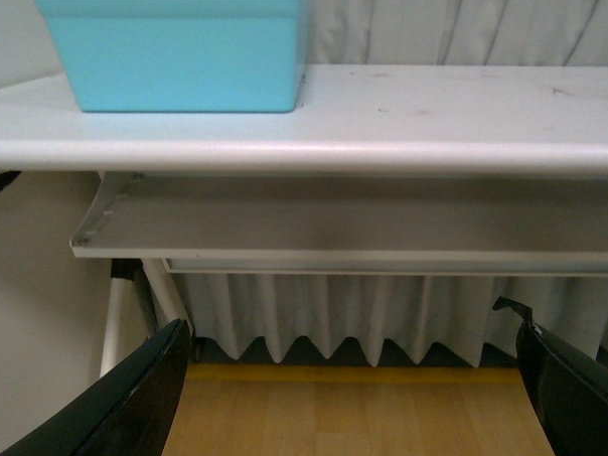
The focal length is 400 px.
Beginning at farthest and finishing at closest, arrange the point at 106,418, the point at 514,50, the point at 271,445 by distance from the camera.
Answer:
the point at 271,445 > the point at 514,50 > the point at 106,418

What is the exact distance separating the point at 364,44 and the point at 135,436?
2.213 feet

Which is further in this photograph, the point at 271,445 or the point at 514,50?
the point at 271,445

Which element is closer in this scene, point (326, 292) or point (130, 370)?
point (130, 370)

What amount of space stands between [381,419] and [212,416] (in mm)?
357

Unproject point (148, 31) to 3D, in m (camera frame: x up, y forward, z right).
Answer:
(0.184, 0.379, -0.146)

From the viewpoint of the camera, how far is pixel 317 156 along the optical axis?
34.0 cm

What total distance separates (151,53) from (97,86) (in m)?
0.067

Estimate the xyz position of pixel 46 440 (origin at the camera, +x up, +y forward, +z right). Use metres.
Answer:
(-0.033, 0.062, -0.040)

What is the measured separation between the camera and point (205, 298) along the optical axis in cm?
89.8

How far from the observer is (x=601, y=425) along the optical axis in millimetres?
72

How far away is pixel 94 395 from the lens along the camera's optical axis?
71 mm

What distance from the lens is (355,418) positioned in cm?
83.9

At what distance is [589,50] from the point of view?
0.639 meters

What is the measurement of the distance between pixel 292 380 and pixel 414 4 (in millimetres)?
766

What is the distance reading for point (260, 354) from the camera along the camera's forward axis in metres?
0.942

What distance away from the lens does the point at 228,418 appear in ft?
2.760
